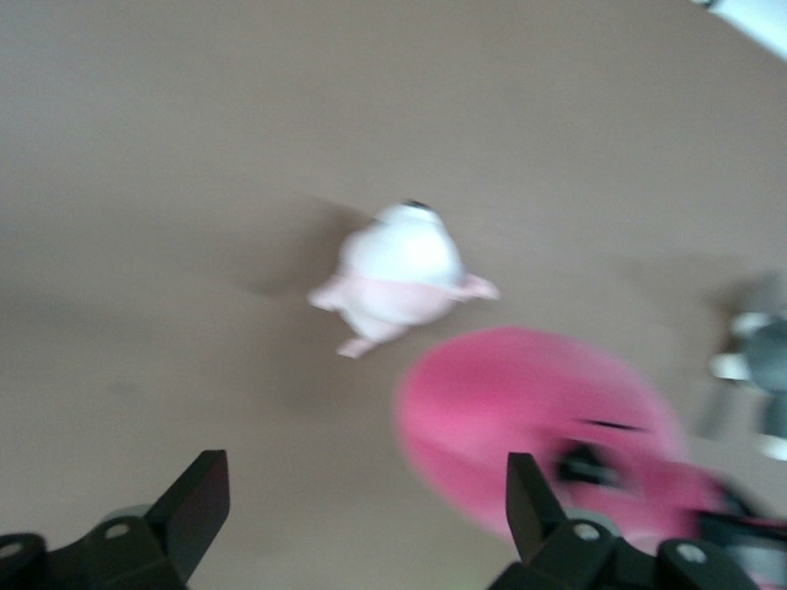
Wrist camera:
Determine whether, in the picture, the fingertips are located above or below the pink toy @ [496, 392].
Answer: In the picture, the fingertips are below the pink toy @ [496, 392].
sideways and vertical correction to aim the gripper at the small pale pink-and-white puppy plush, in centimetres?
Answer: That's 1.2 cm right and 6.0 cm up.
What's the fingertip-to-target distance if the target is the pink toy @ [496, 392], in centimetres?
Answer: It's 15.3 cm.
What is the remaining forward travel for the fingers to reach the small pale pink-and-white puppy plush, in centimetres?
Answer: 24.5 cm more.
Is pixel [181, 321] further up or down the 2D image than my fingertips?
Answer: In the 2D image, pixel [181, 321] appears further up.
